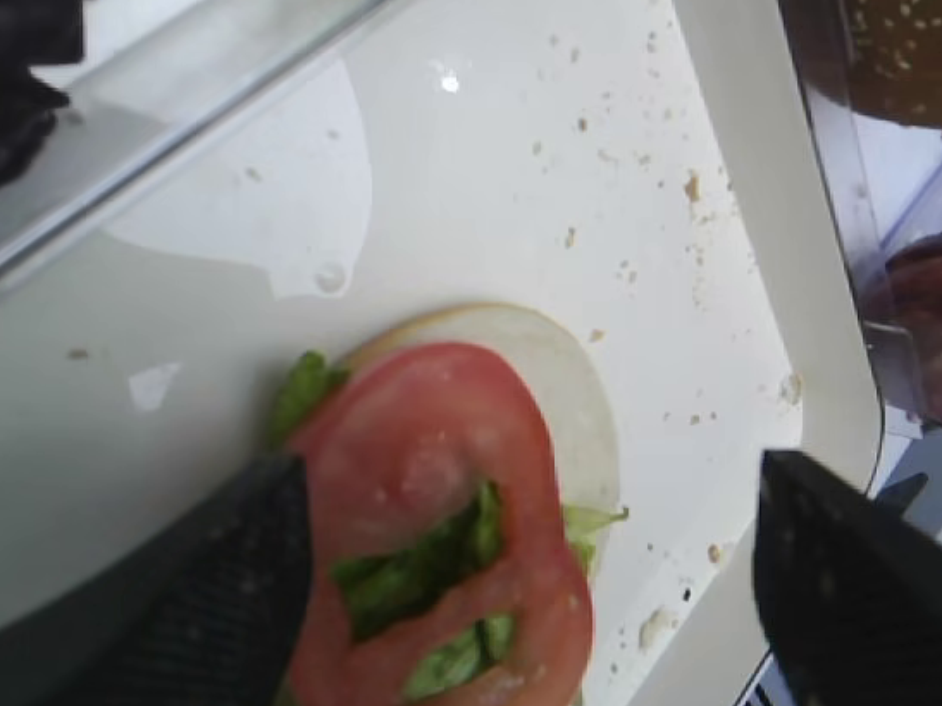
Must the jaws be moved left so they line up with the tomato slice?
(A) No (B) Yes
=> (B) Yes
Would a 4.8cm advance of the TCP along its approach vector fall short of the tomato slice?
(A) No (B) Yes
=> (A) No
Aligning with the tray seen at <514, 145>. Lateral correction? Vertical correction?
(A) left 0.3cm and up 3.7cm (B) left 0.3cm and down 3.7cm
=> (A) left 0.3cm and up 3.7cm
How far forward must the end effector still travel before its fingertips draw level with the tray seen at <514, 145>?
(A) 18.3cm (B) 8.7cm (C) 2.0cm (D) 4.1cm
=> (B) 8.7cm
